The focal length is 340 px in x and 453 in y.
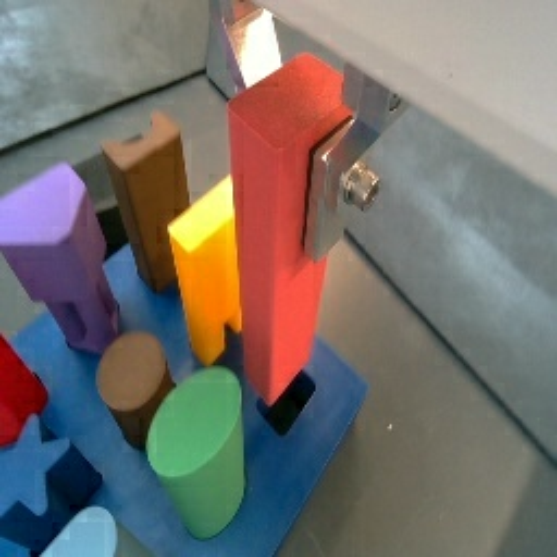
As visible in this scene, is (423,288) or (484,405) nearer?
(484,405)

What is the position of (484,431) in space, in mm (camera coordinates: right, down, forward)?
(189, 101, 300)

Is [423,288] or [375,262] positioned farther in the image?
[375,262]

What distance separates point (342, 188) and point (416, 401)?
0.245m

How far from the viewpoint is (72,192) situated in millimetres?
205

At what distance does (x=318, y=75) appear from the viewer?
12.7 cm

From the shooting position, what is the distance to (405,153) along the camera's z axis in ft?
1.245

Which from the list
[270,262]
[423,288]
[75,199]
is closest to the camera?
[270,262]

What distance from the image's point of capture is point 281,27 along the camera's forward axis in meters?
0.498

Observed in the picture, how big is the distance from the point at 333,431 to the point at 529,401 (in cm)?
19.0

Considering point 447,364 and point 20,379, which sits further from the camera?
point 447,364

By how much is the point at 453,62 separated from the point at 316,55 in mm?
444

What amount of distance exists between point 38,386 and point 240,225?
189mm

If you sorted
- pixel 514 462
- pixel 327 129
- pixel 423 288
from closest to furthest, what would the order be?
pixel 327 129 < pixel 514 462 < pixel 423 288

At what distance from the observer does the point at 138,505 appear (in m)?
0.216

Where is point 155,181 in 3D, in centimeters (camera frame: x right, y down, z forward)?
(-8.3, -5.3, 24.2)

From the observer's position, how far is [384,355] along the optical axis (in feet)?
1.092

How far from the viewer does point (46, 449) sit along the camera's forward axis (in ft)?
0.597

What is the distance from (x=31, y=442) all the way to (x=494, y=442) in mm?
347

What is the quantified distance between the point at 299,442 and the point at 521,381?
0.215 metres

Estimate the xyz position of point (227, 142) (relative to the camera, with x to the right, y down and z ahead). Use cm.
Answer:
(-6.4, -15.0, 49.0)

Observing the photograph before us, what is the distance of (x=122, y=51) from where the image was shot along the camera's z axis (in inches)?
20.24

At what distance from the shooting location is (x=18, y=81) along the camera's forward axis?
455 mm
